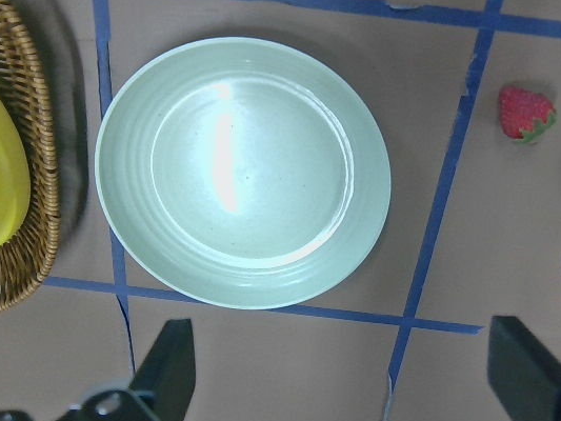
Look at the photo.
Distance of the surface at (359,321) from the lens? 15.9 in.
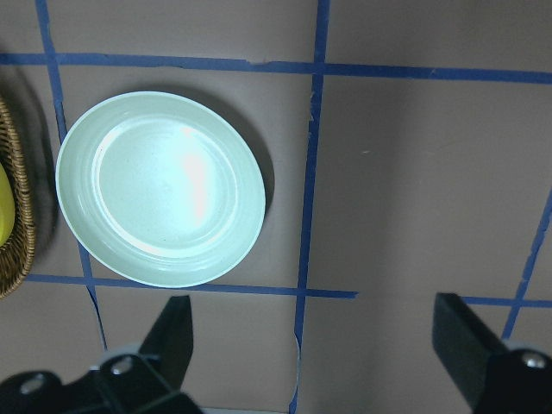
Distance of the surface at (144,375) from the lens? 3.8 in.
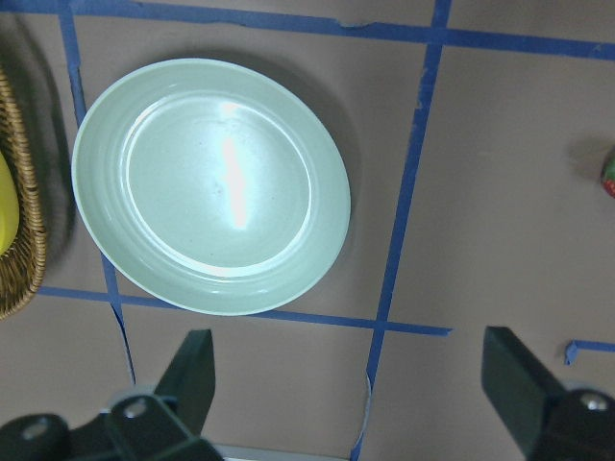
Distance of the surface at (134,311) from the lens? 15.8 in.
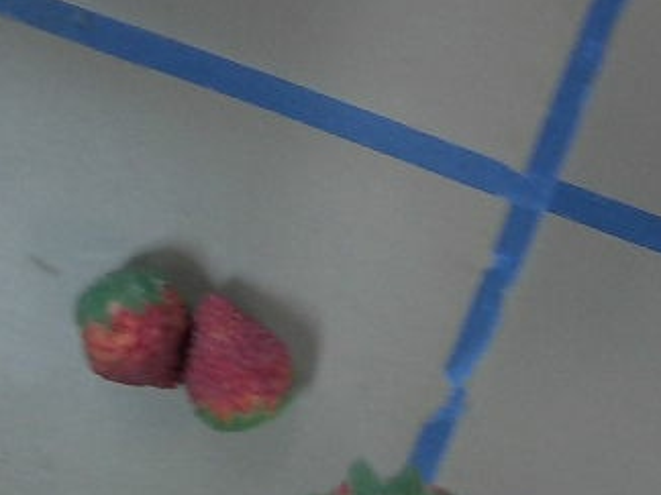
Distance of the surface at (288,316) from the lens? 11.1 in.
